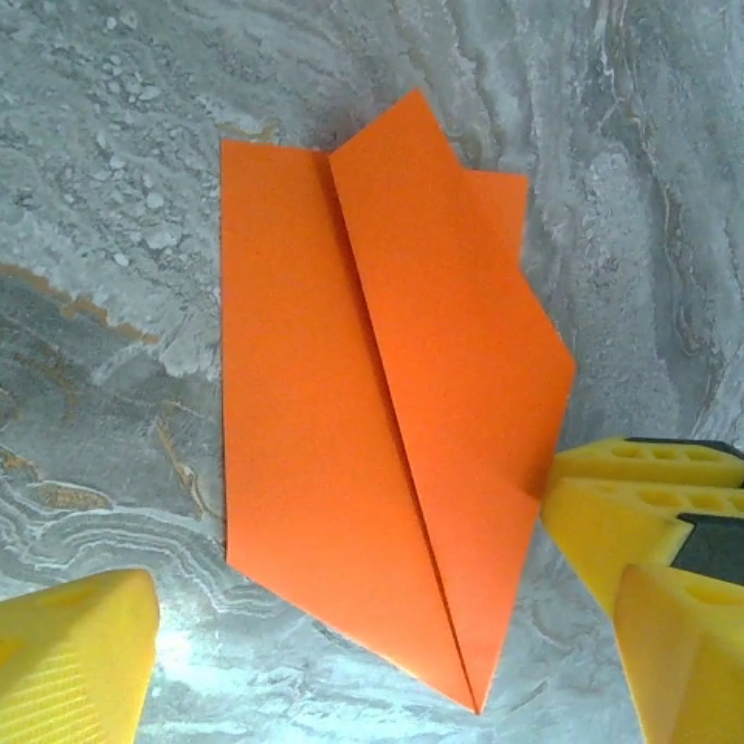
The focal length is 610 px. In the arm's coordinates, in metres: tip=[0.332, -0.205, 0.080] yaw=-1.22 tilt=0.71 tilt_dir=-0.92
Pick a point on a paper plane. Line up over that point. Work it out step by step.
Paper plane: at (383, 450)
Going straight down, the gripper lands at: (207, 471)
Gap right in the picture ~ 0.052 m
Gap up in the picture ~ -0.007 m, ignoring height (the point only appears above the landing spot because of the viewpoint)
Picture right, in the arm's axes = (cos(yaw), sin(yaw)) = (cos(-1.22), sin(-1.22)) = (0.344, -0.939)
Picture up, in the arm's axes = (-sin(yaw), cos(yaw)) = (0.939, 0.344)
Move = gap right * picture right + gap up * picture up = 0.052 * (0.344, -0.939) + (-0.007) * (0.939, 0.344) = (0.011, -0.051) m
Goal = tip + move = (0.332, -0.205) + (0.011, -0.051) = (0.343, -0.256) m
Length of the move = sqrt(0.011**2 + (-0.051)**2) = 0.052 m
Lined up already (within 0.02 m)? 0.052 >= 0.02, so no
